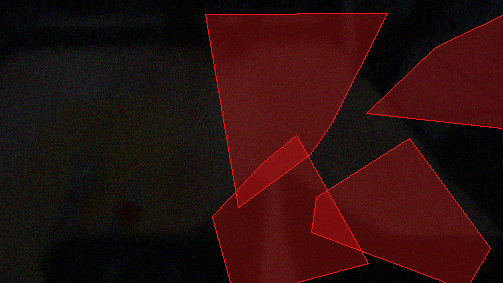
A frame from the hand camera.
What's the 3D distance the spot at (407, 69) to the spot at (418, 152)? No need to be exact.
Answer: 2.71 m
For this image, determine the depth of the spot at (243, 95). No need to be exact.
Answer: 0.45 m
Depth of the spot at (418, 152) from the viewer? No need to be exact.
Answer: 0.35 m
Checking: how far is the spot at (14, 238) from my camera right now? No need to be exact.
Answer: 0.22 m
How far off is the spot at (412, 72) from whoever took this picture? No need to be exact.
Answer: 2.52 m
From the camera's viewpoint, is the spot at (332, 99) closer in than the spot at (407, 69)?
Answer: yep
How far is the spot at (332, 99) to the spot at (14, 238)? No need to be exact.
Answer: 0.44 m
